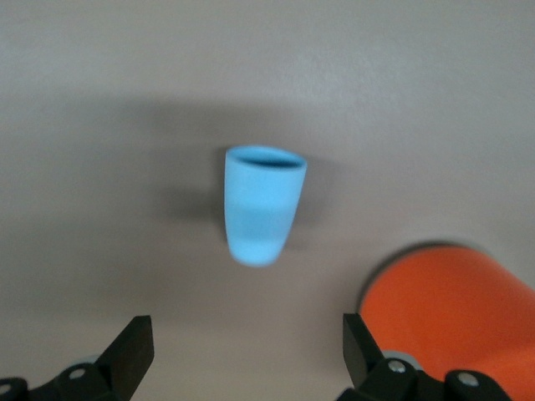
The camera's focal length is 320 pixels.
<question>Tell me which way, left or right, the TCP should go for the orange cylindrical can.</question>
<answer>right</answer>
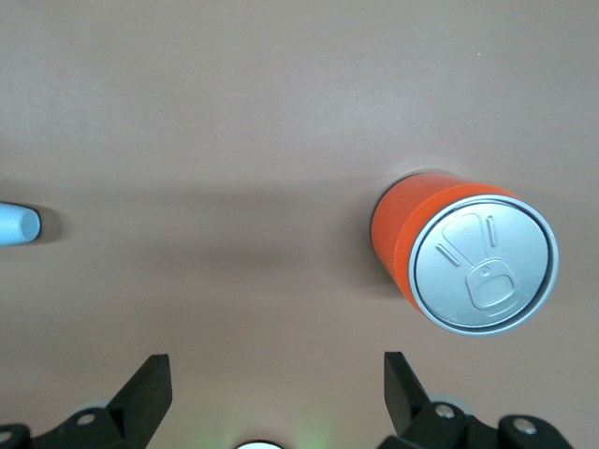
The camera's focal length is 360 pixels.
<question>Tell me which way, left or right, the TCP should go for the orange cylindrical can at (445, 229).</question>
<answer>right</answer>
